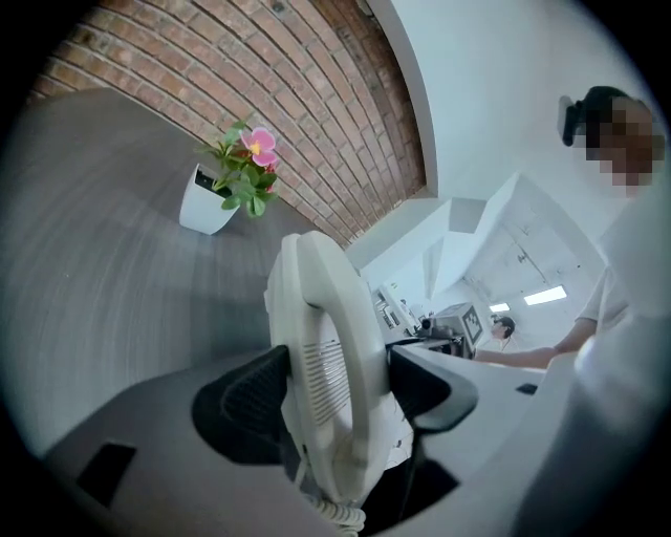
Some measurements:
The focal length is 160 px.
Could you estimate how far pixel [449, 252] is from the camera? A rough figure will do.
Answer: 162 cm
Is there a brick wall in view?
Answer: Yes, there is.
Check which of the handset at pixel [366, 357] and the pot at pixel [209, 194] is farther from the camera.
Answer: The pot
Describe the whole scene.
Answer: A wide, curved view shows a white corded telephone between the black fingers of a gripper, with a potted plant with pink flowers on a grey surface nearby. A brick wall stands behind the plant. On the right, people can be seen in a bright white room with ceiling lights.
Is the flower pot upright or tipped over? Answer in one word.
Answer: Upright
